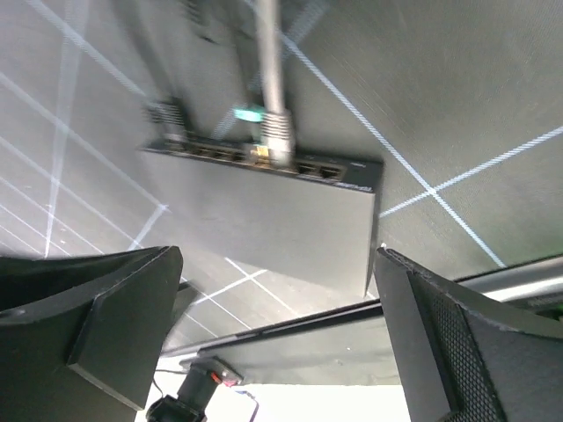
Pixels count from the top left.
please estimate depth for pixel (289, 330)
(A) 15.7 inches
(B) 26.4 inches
A
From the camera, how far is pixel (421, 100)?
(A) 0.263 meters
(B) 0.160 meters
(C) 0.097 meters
B
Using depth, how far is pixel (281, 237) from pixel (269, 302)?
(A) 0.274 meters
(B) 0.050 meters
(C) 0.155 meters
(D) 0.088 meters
C
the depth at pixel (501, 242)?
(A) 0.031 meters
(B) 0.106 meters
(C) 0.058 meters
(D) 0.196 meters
D
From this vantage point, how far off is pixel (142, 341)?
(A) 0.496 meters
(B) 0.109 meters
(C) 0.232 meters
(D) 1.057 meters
B
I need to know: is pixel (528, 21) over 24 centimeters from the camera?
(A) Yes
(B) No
B
